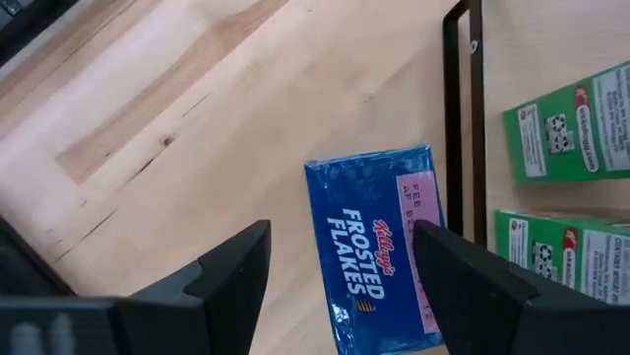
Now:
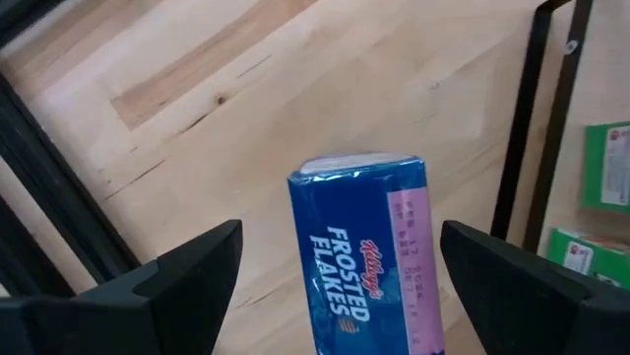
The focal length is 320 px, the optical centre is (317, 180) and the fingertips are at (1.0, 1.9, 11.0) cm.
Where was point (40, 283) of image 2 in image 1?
out of view
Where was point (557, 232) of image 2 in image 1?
[499, 213]
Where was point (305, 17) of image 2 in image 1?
[238, 53]
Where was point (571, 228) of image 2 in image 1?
[508, 206]
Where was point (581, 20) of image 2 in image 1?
[476, 20]
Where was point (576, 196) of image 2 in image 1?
[507, 178]
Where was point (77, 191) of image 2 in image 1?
[26, 257]
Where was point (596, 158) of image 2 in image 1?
[515, 139]
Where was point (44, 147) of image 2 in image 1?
out of view
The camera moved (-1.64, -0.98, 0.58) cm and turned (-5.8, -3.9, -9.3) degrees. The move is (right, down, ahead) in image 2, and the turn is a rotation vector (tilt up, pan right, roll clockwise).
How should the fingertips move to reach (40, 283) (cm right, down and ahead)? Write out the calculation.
In image 1: out of view, so can't triangulate
Estimated depth: about 21.7 cm
Right of the camera: about -19.0 cm
Down from the camera: about 7.1 cm
Offset = (right, down, depth) - fingertips = (-19.0, 7.1, 21.7) - (1.0, 1.9, 11.0) = (-20.0, 5.2, 10.7) cm
If I closed now, would that point be between the fingertips? no
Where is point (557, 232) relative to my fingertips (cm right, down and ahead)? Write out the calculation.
In image 1: (499, 213)
Lens distortion: small
Without the rotation = (499, 213) rotated by (5.8, 3.9, 9.3) degrees = (521, 213)
Parallax in x = 521 - 557 = -36 px
Pixels from centre = 521 - 317 = 204 px
Depth = (focal length * move right - pixels from centre * move ahead) / parallax = (320 * (-1.64) - 204 * 0.58) / (-36) = (-524.8 - 118.32) / (-36) = -643.12 / (-36) = 17.9 cm
Right of the camera: about 13.6 cm
Down from the camera: about 2.9 cm
Offset = (right, down, depth) - fingertips = (13.6, 2.9, 17.9) - (1.0, 1.9, 11.0) = (12.6, 1.0, 6.9) cm
If I closed now, would that point be between the fingertips? no
